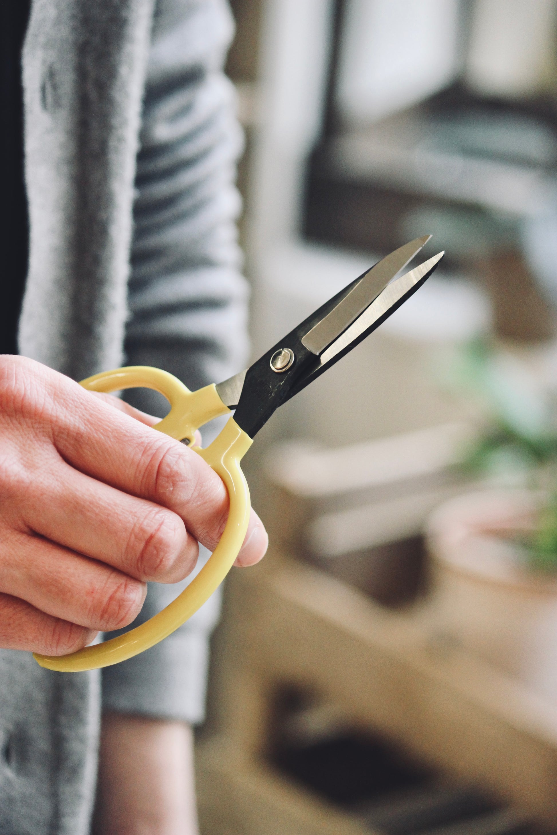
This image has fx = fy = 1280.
How far should the jaws open to grab the yellow finger loop near 231,536? Answer in a sentence.
The yellow finger loop near 231,536 has a width of 57 mm.
Figure out the length of the scissors blade near 306,363. Answer in a sentence.
A ruler laid along the scissors blade near 306,363 would read about 74 mm.
In the real world, how long is the stainless steel blade near 361,296? Answer in a sentence.
In real life, the stainless steel blade near 361,296 is about 47 mm long.
Would you mind estimating how wide the scissors blade near 306,363 is? Answer in a sentence.
A gripper closing on the scissors blade near 306,363 needs an opening of about 14 mm.
Whats the length of the pair of garden scissors near 248,422
Answer in a sentence.
The estimated length of the pair of garden scissors near 248,422 is 158 mm.
